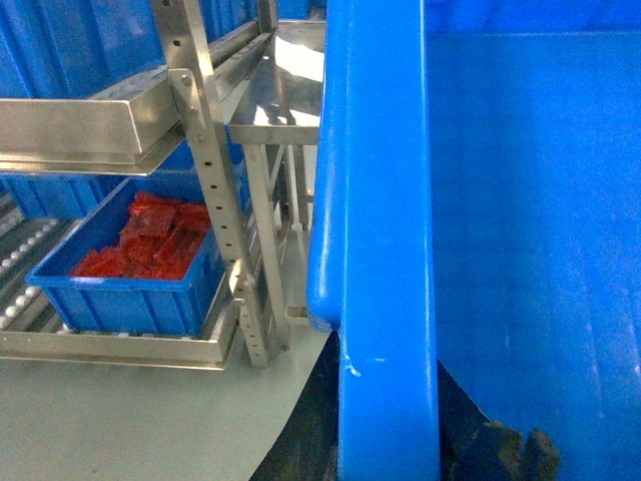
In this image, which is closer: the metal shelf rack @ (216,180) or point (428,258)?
point (428,258)

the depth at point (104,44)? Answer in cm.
57.6

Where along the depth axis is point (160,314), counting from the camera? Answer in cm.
86.1

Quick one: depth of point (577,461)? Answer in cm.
20.0

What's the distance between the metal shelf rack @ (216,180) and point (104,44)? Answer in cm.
26.1

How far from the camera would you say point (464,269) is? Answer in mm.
229

